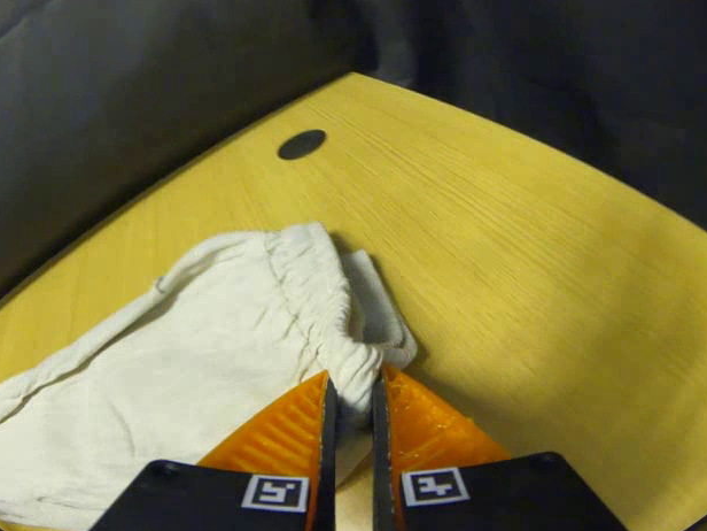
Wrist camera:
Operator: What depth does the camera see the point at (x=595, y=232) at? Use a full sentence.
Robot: The point at (x=595, y=232) lies at roughly 177 millimeters from the camera.
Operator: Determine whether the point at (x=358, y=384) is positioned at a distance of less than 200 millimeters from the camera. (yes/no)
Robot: Yes
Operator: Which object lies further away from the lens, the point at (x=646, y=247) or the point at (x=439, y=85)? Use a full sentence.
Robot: Between the point at (x=646, y=247) and the point at (x=439, y=85), the object deeper in the scene is the point at (x=439, y=85).
